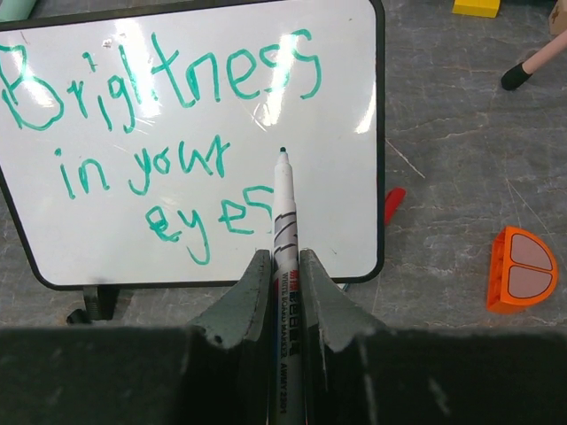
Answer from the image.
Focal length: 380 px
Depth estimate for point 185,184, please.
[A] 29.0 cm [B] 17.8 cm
A

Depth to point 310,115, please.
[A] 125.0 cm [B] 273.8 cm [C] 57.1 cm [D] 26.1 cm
D

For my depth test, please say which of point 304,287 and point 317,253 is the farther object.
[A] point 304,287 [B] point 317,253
B

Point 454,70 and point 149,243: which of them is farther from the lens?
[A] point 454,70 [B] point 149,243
A

